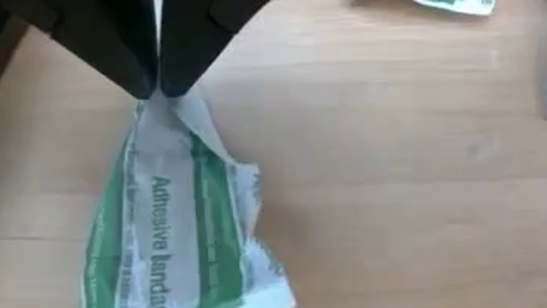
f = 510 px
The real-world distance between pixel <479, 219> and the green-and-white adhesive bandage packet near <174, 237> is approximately 5cm.
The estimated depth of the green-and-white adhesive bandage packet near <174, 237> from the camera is 9cm.
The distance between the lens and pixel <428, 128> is 10cm.
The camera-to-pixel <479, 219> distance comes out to 9cm.
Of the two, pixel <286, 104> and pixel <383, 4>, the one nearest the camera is pixel <286, 104>.
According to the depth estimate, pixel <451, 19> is 12cm from the camera.
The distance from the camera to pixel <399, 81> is 11cm.
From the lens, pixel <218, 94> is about 11cm away.
